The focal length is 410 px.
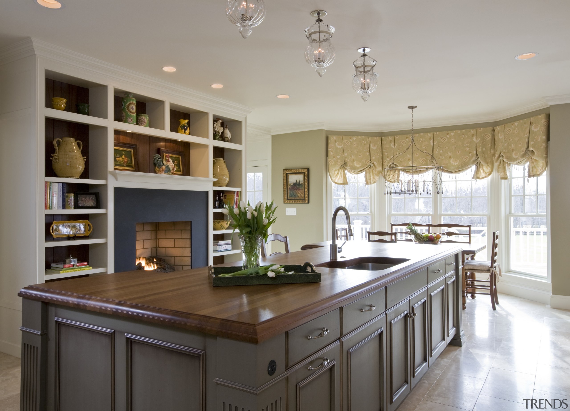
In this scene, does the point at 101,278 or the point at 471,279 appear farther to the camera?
the point at 471,279

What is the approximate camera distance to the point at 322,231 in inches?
261

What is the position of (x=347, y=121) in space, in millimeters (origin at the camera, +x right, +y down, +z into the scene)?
(986, -1320, 6504)

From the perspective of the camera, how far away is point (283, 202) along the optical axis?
704 cm

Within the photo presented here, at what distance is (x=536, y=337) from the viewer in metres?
3.92

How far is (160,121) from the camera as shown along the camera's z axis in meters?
4.51

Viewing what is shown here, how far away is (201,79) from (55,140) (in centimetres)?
153

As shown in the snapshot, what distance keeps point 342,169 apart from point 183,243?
3.04m

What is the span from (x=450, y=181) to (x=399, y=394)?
4.83m

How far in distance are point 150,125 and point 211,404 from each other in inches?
151

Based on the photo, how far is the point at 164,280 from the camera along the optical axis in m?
1.98

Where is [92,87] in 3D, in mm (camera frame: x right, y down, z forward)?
(-1875, -1149, 4027)

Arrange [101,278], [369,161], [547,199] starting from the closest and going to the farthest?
[101,278] → [547,199] → [369,161]

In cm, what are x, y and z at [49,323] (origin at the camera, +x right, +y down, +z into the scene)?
(-99, 50, 175)

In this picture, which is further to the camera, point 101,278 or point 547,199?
point 547,199

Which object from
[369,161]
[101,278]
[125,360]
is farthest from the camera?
[369,161]

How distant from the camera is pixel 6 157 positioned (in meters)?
3.61

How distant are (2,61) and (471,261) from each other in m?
5.56

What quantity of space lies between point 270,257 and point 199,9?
5.76 feet

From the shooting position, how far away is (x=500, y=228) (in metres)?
6.03

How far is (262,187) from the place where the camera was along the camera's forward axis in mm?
7320

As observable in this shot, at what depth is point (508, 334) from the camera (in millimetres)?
4031
